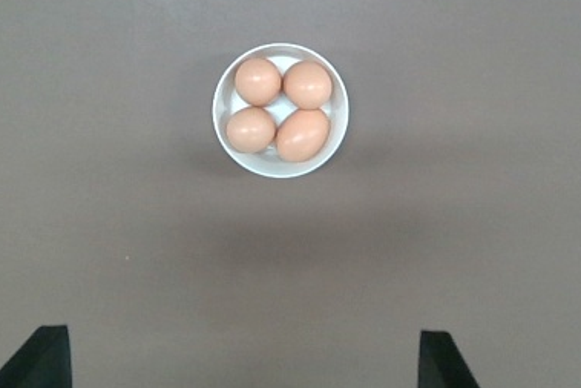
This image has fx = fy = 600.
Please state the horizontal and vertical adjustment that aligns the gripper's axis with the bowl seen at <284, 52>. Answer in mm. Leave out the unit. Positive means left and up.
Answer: -10, +82
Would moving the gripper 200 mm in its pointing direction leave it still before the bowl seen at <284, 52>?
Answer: Yes
